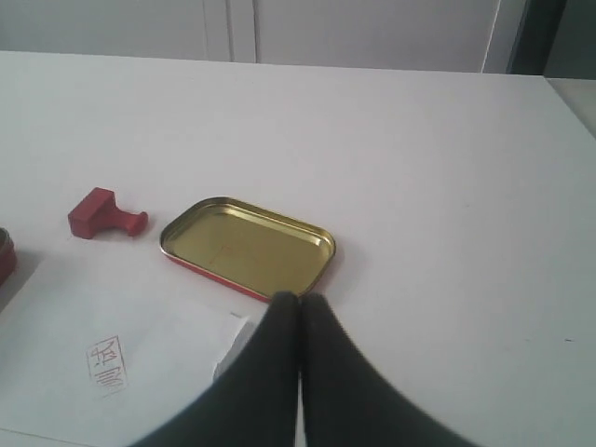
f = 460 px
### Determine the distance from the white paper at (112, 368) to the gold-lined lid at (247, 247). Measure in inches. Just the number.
5.1

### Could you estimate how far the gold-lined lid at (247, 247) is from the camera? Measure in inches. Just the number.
14.5

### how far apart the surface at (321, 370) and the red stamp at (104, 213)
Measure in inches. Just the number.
13.7

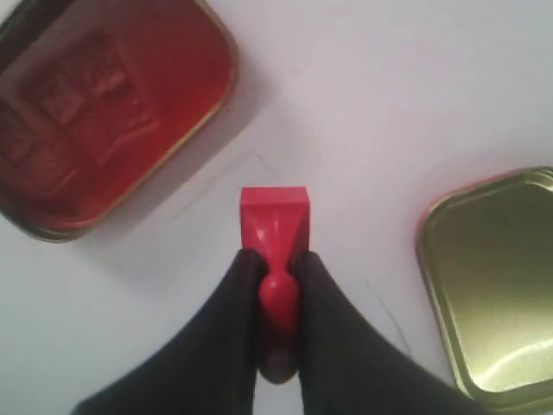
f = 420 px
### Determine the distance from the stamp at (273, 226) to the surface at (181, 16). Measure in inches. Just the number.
4.6

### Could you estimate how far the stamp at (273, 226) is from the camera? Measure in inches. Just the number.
4.5

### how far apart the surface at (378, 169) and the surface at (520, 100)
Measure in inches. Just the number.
2.9

